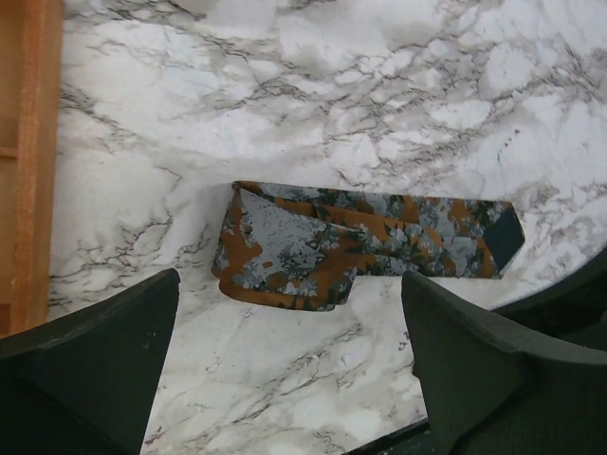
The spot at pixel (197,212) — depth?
approx. 24.7 cm
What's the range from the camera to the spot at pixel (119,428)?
approx. 10.1 cm
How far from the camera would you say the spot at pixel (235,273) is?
approx. 22.1 cm
